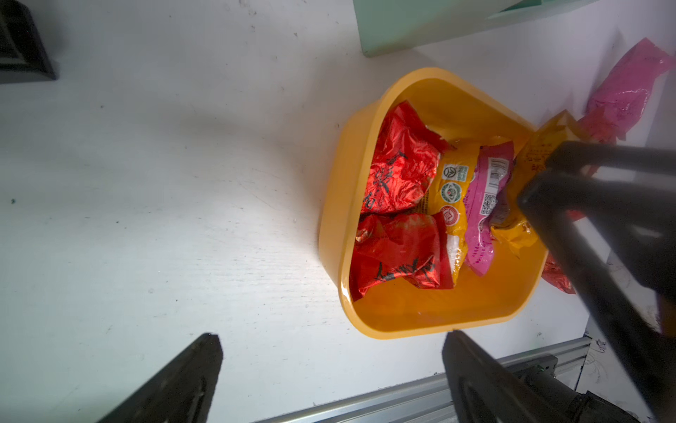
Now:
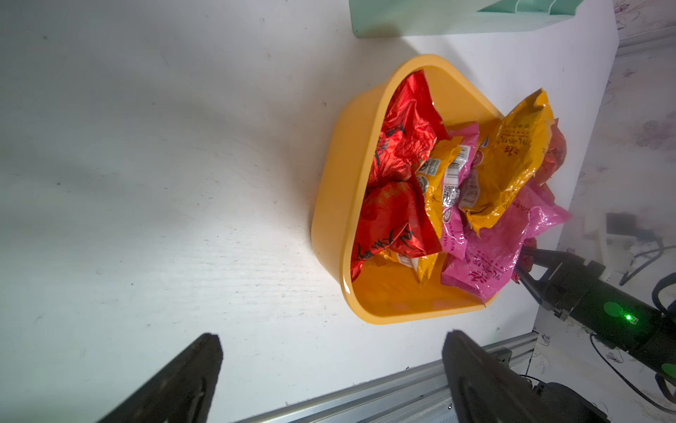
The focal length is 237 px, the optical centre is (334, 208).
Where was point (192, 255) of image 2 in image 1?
[224, 273]
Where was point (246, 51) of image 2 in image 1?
[262, 89]
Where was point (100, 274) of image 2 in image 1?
[152, 293]
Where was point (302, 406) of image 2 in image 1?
[329, 407]
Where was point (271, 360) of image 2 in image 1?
[298, 365]
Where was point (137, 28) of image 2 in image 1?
[170, 85]
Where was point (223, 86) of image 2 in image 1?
[243, 123]
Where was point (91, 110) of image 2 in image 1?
[138, 159]
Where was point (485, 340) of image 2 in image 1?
[524, 346]
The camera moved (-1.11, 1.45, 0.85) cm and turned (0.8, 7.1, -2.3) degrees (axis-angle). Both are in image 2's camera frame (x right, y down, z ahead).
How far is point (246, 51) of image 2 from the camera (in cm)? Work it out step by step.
In image 1: (262, 89)
Lens distortion: small, but non-square pixels can throw off triangulation
Estimated depth ≈ 14.2 cm
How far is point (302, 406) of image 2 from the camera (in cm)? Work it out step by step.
In image 1: (329, 407)
Lens distortion: small, but non-square pixels can throw off triangulation
Estimated depth ≈ 22.0 cm
